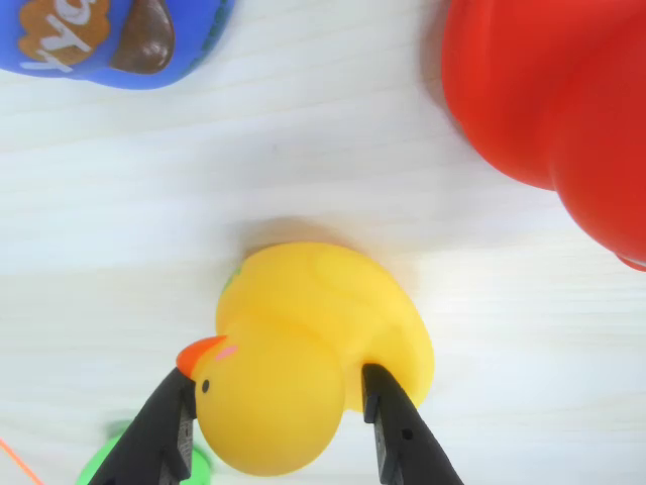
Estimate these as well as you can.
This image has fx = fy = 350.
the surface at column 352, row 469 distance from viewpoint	16.8 cm
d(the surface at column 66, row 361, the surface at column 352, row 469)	15.0 cm
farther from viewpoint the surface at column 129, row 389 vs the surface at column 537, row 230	the surface at column 129, row 389
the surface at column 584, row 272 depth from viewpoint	11.3 cm
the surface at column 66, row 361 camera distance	17.4 cm
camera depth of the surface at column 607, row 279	11.2 cm
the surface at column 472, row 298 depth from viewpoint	12.4 cm
